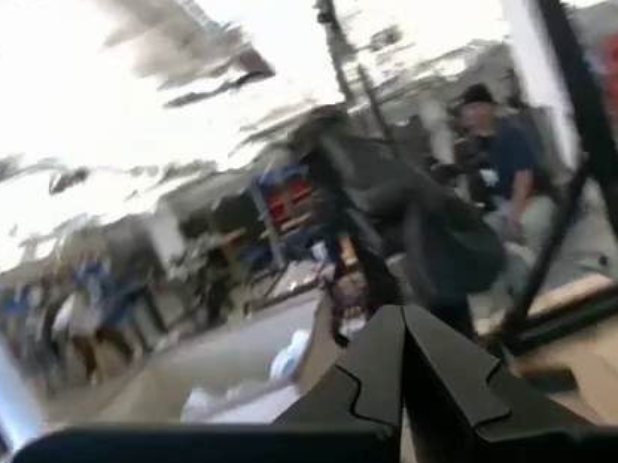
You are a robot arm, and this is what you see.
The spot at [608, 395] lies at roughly 497mm from the camera.
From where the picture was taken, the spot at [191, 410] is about 581mm away.
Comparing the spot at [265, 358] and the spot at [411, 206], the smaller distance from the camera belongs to the spot at [411, 206].
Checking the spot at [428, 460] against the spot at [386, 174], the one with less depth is the spot at [428, 460].
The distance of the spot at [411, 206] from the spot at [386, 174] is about 55mm.
